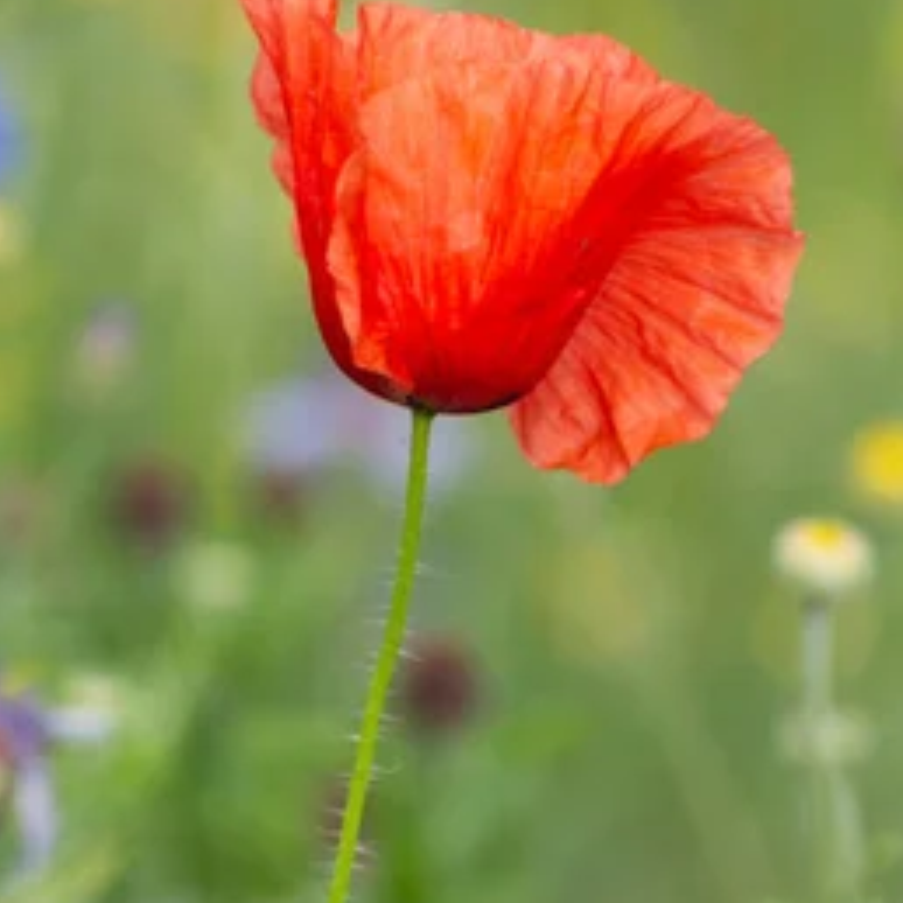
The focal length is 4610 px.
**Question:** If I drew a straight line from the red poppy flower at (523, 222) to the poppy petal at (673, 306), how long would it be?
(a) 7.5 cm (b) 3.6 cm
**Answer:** b

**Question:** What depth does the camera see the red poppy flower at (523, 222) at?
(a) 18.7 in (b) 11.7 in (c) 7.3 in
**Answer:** a

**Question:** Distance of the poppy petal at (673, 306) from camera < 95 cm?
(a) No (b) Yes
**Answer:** b

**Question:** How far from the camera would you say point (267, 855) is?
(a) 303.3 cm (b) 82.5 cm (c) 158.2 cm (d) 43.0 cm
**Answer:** b

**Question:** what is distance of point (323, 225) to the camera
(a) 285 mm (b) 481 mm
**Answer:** b

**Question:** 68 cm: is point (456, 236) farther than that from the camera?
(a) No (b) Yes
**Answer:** a

